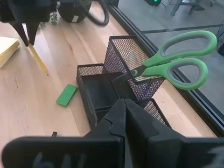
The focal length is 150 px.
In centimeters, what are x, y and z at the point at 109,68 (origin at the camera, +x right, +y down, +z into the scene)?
(-0.5, -2.9, 28.7)

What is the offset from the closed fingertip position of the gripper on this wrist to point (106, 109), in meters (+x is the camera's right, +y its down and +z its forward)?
(-0.018, 0.020, 0.116)

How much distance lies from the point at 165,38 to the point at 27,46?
2290 millimetres

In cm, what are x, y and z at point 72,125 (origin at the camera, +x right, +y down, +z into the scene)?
(-6.4, 6.7, 24.5)

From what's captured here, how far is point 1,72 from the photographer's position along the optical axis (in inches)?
10.92

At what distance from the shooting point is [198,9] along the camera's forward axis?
11.736 feet

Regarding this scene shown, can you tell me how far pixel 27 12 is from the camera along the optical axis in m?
0.21

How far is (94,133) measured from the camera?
6.2 cm

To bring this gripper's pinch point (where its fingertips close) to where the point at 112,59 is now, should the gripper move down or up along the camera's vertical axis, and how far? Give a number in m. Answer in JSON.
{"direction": "up", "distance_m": 0.061}

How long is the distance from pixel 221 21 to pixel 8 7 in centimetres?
426.7

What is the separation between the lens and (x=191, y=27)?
2.81m

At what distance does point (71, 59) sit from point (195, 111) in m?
0.29

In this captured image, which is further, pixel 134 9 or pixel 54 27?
pixel 134 9

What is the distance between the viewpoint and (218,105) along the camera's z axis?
1.67 m

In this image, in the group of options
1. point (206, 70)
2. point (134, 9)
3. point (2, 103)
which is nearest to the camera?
point (206, 70)

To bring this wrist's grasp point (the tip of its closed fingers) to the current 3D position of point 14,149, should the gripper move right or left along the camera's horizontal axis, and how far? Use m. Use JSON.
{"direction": "left", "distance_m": 0.032}

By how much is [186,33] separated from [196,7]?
13.876ft

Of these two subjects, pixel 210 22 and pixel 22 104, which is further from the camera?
pixel 210 22

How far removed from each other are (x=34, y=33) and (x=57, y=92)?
12.9 centimetres

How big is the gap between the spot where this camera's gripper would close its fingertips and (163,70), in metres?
0.12

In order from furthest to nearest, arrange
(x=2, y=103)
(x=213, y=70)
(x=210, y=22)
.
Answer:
(x=210, y=22)
(x=213, y=70)
(x=2, y=103)

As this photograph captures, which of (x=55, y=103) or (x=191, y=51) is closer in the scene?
(x=191, y=51)

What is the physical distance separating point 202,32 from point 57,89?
0.799 feet

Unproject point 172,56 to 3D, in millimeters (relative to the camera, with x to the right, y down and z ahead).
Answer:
(80, -36, 203)

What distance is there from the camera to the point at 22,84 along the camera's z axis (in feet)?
0.89

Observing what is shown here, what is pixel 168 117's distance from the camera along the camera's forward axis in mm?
298

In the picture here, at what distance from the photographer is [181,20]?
9.551ft
